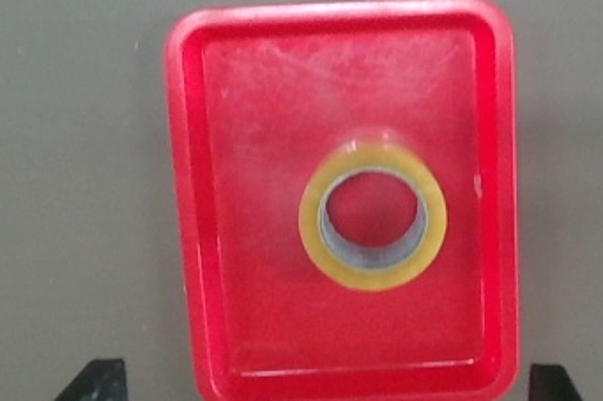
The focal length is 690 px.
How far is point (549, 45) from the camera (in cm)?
55.6
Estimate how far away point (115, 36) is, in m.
0.549
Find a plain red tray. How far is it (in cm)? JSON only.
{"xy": [274, 85], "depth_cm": 55.5}
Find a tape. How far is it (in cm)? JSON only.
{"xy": [361, 269], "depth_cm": 52.7}
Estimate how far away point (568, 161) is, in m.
0.570
